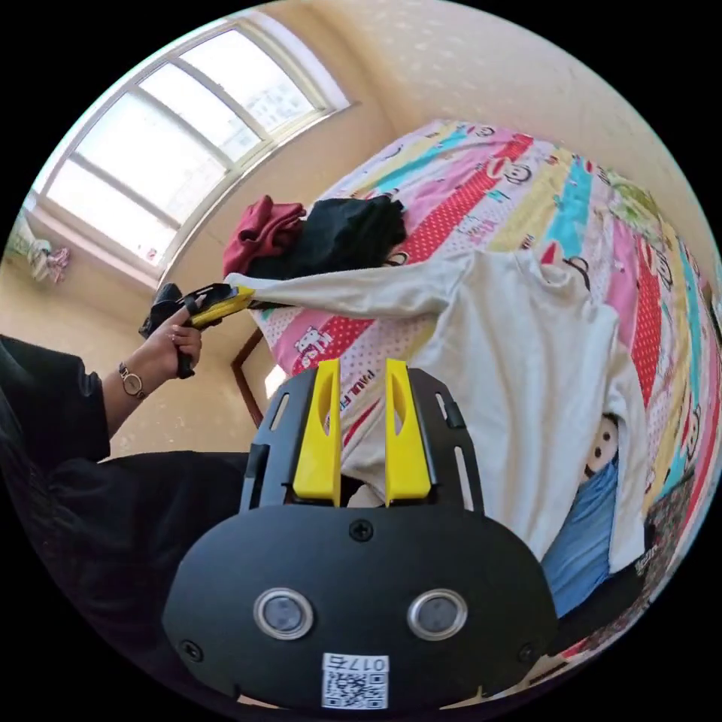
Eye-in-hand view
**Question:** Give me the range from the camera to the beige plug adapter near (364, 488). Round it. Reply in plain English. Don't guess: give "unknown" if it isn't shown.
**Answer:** unknown

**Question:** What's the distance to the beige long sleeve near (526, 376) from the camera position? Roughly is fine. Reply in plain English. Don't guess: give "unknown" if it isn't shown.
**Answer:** The camera is 320 mm from the beige long sleeve near (526, 376).

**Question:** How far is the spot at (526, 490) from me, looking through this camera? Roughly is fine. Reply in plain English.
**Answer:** The depth is 263 mm.

